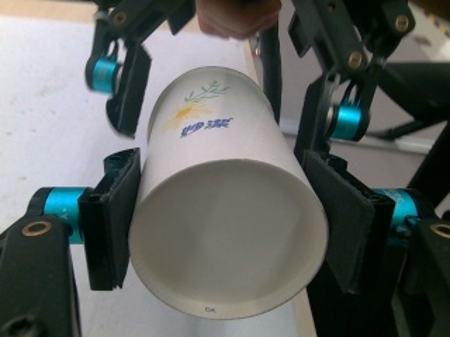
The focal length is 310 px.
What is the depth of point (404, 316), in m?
0.068
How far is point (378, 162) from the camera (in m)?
1.146
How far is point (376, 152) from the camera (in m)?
1.185
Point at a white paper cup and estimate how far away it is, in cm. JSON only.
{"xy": [228, 232], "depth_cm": 8.0}
